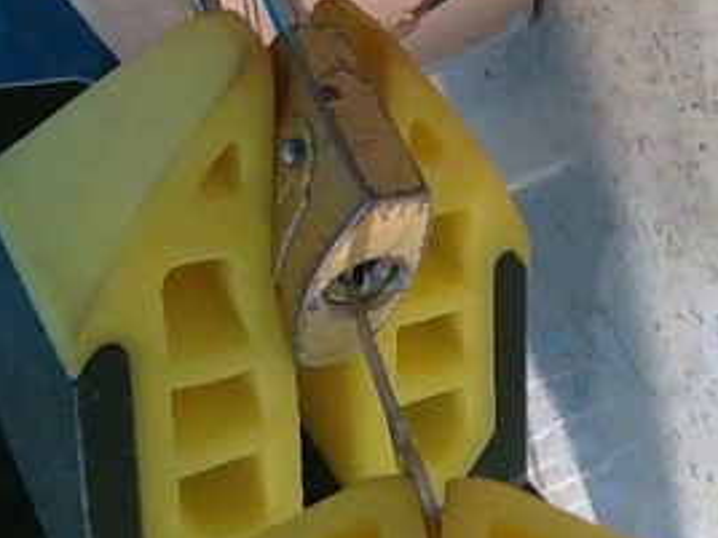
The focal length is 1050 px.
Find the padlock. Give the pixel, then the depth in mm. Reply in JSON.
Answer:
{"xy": [344, 199], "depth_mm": 103}

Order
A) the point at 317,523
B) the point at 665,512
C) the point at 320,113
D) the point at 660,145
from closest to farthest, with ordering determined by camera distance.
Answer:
the point at 317,523
the point at 320,113
the point at 660,145
the point at 665,512

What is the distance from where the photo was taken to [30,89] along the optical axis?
7.80 inches

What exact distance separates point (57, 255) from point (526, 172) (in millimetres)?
219

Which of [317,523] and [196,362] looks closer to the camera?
[317,523]

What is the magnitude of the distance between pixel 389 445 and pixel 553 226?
7.47 inches

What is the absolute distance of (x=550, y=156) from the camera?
28.6cm

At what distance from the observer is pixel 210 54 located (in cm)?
11.3

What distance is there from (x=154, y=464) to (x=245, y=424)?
11 mm

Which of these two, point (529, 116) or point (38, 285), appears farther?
point (529, 116)

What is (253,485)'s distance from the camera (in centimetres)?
12.5

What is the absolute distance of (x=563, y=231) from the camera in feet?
1.00

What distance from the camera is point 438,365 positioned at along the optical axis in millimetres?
134

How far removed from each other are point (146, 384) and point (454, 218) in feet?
0.14

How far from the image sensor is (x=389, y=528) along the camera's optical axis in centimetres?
8.4

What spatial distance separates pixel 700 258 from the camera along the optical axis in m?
0.22

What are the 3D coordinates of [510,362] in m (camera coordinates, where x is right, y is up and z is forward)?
(0.020, -0.012, 0.140)

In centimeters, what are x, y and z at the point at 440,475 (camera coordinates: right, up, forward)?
(1.1, -2.6, 13.7)

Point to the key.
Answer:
[397, 421]
